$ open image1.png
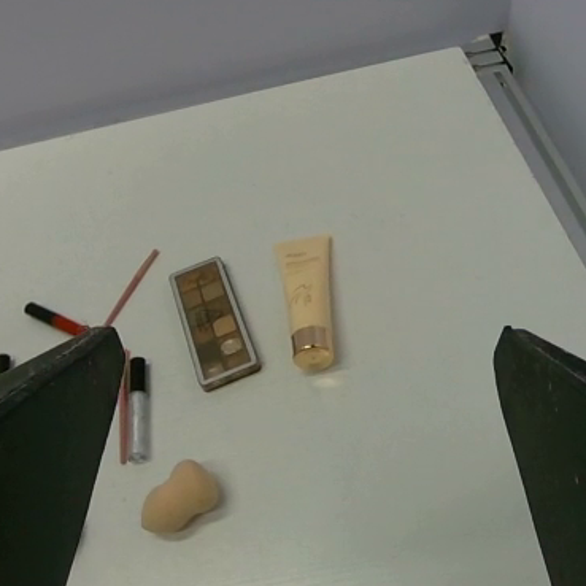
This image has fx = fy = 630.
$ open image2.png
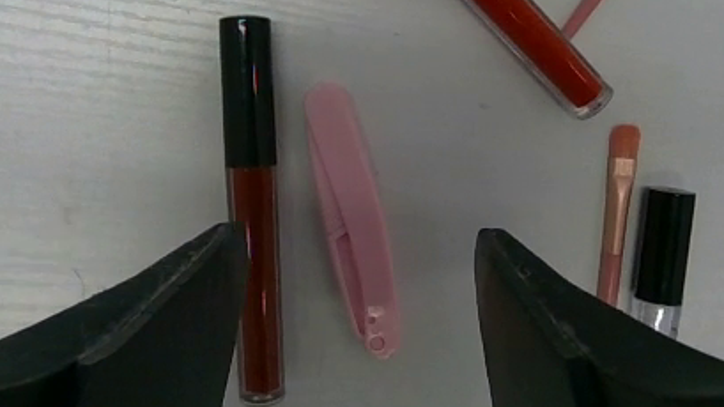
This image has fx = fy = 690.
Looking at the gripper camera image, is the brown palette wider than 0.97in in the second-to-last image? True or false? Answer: True
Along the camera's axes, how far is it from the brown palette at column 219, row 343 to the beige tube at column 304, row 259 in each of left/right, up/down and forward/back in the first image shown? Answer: 2.8in to the right, then 2.8in up, then 1.2in forward
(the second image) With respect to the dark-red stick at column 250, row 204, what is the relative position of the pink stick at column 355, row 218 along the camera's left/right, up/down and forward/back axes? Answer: 1.0in to the right, then 0.2in down, then 0.4in forward
